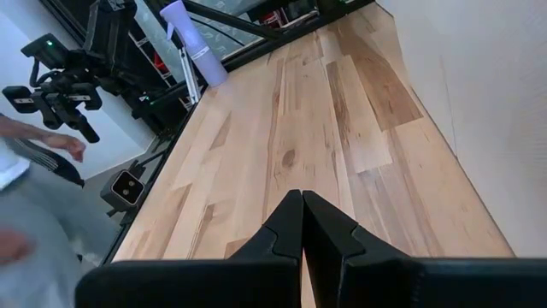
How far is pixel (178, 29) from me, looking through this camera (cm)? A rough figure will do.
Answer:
65
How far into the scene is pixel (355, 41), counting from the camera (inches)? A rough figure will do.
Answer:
20
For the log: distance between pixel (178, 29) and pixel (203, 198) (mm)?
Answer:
471
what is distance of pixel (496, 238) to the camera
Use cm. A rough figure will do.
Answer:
18
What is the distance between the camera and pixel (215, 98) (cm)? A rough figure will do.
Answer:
66
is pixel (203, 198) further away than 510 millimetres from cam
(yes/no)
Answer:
No.
